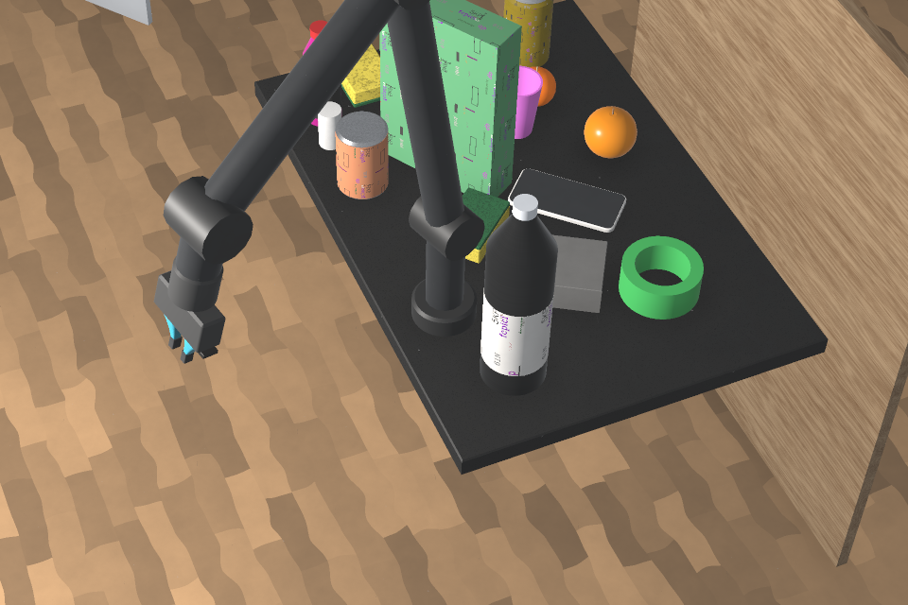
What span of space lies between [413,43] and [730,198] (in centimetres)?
101.4

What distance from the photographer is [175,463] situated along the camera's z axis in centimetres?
305.6

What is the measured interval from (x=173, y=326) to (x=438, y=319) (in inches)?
17.36

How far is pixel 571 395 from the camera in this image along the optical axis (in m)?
2.386

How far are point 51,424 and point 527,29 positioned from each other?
3.498ft

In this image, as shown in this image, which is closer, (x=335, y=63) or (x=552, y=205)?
(x=335, y=63)

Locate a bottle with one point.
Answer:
(517, 301)

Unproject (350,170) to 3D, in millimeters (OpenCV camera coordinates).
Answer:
(-146, -186, 2576)

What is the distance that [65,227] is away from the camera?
11.214 feet

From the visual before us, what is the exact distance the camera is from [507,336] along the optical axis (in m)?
2.298

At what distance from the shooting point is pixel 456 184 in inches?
89.08

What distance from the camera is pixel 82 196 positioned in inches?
136.78

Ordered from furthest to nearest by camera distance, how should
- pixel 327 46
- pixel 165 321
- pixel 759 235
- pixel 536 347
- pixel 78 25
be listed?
pixel 78 25 → pixel 165 321 → pixel 759 235 → pixel 536 347 → pixel 327 46

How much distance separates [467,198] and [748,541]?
2.664 feet

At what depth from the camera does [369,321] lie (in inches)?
129.07

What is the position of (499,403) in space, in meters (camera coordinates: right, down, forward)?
(0.060, 0.131, 2.375)

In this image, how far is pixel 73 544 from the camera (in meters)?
2.944

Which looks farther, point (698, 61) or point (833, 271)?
point (698, 61)

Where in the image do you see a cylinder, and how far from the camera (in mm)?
(328,125), 2650 mm
